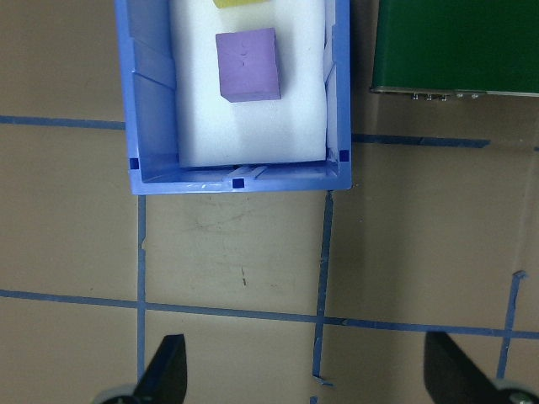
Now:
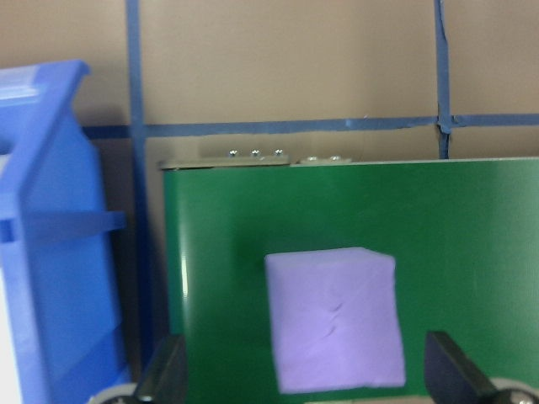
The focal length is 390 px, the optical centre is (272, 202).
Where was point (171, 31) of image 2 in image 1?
out of view
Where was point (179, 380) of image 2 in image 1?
on the gripper
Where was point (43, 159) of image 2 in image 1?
out of view
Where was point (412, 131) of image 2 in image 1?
out of view
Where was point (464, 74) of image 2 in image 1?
out of view
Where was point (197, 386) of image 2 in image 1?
[394, 69]
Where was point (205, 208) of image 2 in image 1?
out of view
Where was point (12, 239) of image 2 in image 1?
out of view
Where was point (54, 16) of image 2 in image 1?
out of view
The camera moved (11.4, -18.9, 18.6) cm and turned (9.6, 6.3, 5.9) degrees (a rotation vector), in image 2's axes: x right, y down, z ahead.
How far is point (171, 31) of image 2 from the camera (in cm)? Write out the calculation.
In image 1: out of view, so can't triangulate
Estimated depth ≈ 30.4 cm
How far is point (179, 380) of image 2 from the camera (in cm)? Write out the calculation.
In image 1: it moves with the camera, so can't triangulate
Estimated depth ≈ 13.2 cm
